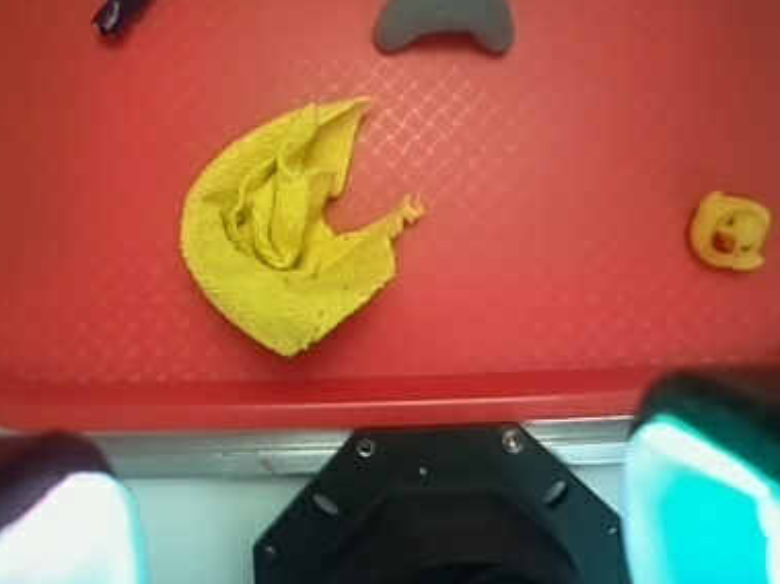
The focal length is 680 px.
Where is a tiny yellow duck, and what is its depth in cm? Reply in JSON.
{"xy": [729, 231], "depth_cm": 29.4}
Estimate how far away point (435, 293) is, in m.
0.30
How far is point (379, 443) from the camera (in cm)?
27.8
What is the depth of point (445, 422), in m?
0.28
